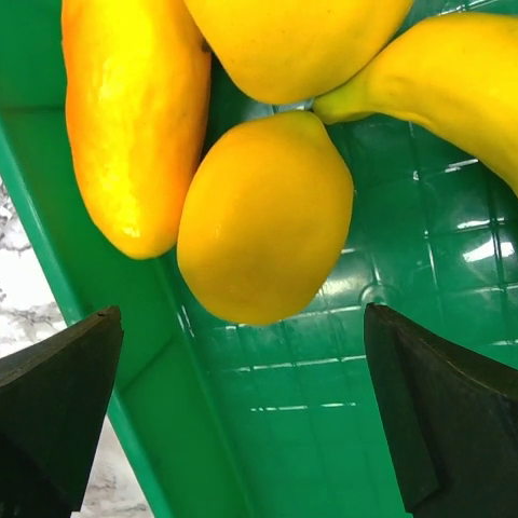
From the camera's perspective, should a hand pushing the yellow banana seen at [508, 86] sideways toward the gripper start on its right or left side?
right

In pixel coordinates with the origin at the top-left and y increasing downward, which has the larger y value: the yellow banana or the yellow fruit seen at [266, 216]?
the yellow fruit

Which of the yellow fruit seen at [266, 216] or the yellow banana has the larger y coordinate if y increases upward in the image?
the yellow banana

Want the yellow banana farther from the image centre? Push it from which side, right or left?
left

